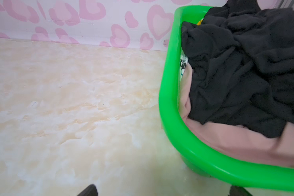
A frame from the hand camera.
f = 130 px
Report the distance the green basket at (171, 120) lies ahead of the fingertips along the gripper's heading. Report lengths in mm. 27 millimeters.
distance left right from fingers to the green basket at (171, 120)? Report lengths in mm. Right 8 millimeters.
